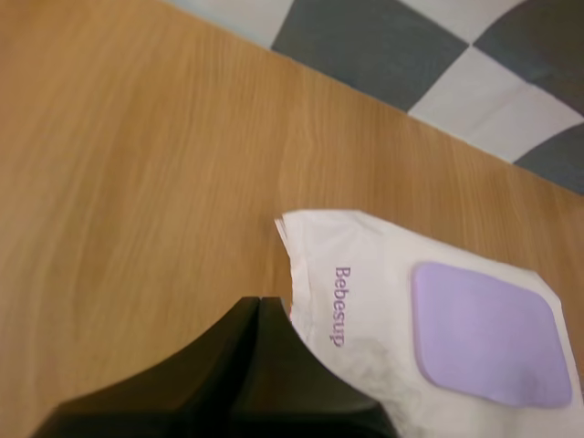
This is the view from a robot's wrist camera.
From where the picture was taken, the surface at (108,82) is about 246mm away.
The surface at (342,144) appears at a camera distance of 322mm.
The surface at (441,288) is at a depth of 203mm.
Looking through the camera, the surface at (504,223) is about 374mm away.
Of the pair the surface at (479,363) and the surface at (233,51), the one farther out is the surface at (233,51).
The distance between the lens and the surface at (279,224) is 224mm.
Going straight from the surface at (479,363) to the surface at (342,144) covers 204mm.
